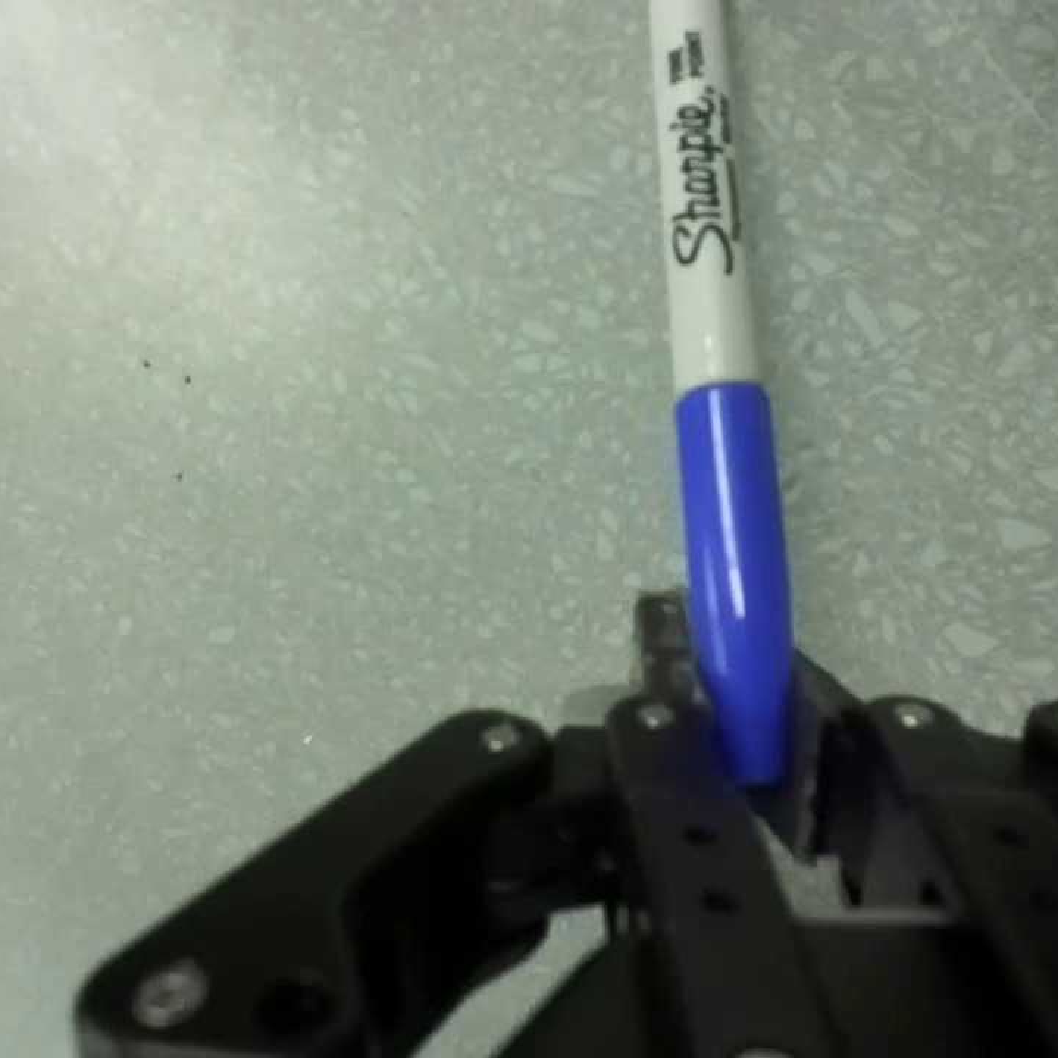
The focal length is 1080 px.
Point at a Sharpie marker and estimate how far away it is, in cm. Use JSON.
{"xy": [732, 548], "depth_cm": 15.4}
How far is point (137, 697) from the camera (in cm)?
30.5
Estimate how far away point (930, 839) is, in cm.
9.7
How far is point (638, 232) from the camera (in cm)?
18.9
